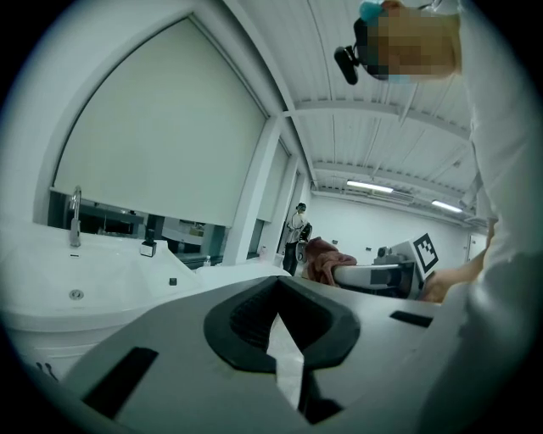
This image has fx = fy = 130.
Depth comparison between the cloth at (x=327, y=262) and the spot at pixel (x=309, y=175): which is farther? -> spot at pixel (x=309, y=175)
